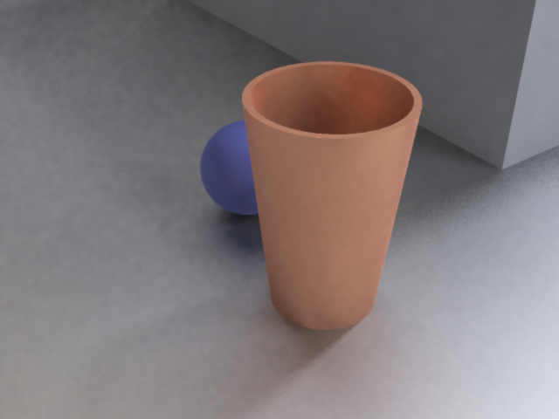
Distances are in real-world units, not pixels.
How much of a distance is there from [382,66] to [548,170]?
0.125 meters

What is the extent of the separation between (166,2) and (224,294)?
16.34 inches

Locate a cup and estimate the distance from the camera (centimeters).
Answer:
[327, 182], 24.8 centimeters

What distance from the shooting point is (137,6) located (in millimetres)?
644

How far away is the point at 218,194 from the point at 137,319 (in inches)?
3.00

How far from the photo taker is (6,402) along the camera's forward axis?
0.870ft

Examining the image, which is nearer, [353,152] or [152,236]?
[353,152]

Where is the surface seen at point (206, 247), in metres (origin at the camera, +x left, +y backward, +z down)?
(0.035, -0.345, 0.018)

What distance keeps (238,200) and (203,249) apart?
0.029m

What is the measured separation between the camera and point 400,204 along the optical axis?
14.80 inches

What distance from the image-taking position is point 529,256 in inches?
13.36

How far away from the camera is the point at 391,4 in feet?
1.435

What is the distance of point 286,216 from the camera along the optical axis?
26.5cm

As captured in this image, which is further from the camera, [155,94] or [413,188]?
[155,94]

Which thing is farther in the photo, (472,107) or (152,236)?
(472,107)

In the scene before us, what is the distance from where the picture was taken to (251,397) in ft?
0.877

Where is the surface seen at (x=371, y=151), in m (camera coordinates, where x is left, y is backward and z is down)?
(-0.031, -0.242, -0.020)

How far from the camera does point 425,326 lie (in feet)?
0.983
